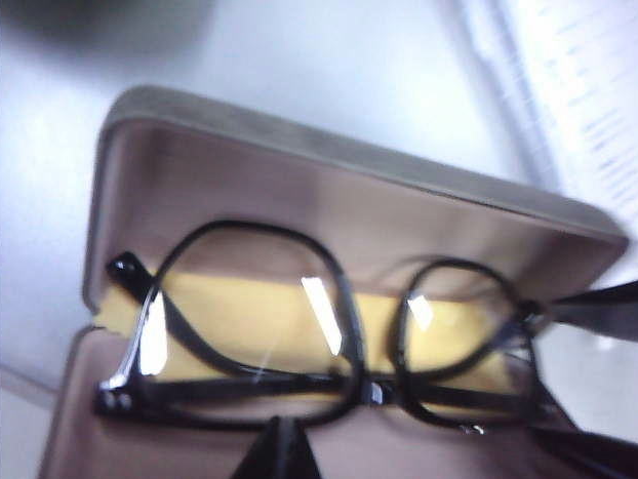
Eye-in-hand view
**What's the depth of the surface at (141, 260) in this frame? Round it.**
It's roughly 0.12 meters from the lens.

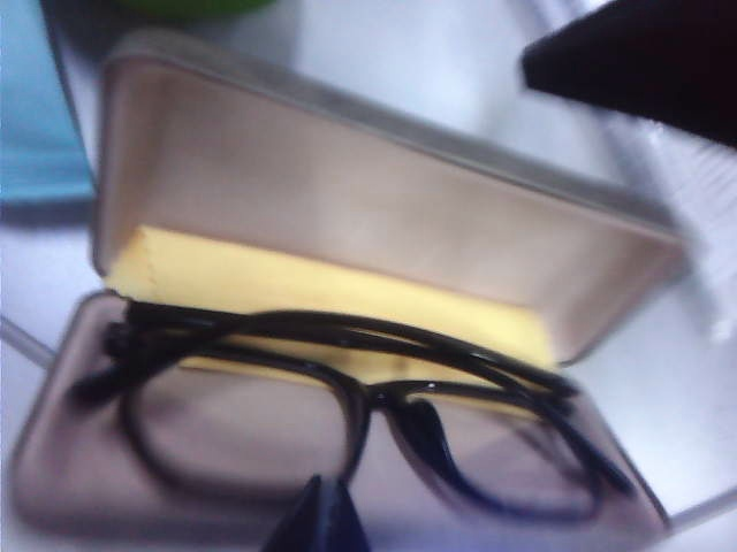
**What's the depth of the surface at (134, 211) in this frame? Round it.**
It's roughly 0.14 meters from the lens.

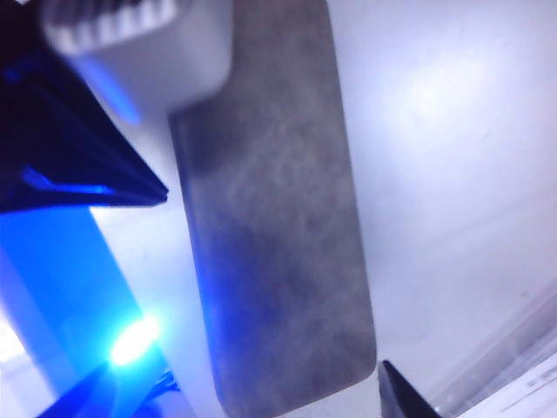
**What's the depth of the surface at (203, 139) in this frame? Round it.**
It's roughly 0.14 meters from the lens.

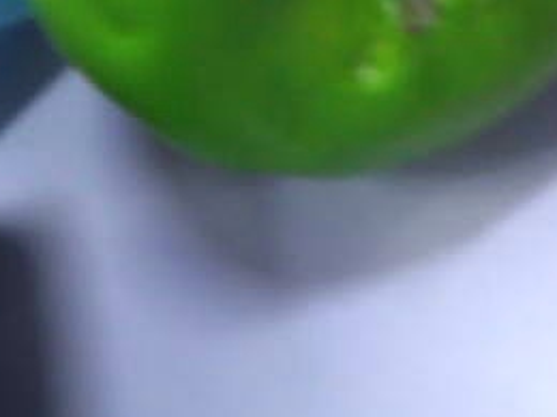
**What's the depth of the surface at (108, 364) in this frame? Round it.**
It's roughly 0.16 meters from the lens.

